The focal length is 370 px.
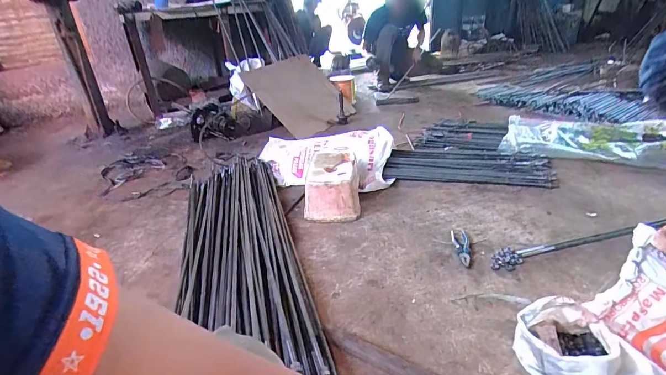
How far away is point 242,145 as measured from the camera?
87.82 inches

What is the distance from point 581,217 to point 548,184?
0.733 ft

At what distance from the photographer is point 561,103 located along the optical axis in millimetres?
2256

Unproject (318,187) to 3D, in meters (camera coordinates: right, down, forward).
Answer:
(-0.051, 0.001, 1.285)

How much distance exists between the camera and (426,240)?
1191 mm

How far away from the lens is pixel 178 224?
1.394 metres

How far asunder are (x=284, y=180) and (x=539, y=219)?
3.343 ft

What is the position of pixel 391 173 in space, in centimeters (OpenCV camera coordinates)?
(25.1, -5.8, 157.6)

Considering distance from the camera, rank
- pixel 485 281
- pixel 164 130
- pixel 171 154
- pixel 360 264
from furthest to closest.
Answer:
pixel 164 130
pixel 171 154
pixel 360 264
pixel 485 281

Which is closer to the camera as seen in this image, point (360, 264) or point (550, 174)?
point (360, 264)

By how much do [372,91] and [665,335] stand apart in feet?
7.830

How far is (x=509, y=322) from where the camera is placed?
870 mm

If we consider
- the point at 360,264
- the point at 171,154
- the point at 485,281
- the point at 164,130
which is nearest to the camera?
the point at 485,281

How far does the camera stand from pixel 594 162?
1.573 m

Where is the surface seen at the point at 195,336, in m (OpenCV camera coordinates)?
(-0.082, 0.088, 0.217)

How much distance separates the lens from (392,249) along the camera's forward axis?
1.173 metres

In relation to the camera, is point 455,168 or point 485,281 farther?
point 455,168

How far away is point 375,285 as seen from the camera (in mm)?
1025

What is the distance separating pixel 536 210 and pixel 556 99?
132.5 centimetres

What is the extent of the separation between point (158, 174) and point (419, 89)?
5.967ft

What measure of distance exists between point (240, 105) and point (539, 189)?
180.5 centimetres

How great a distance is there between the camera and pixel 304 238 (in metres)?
1.255

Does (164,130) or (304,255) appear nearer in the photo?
(304,255)
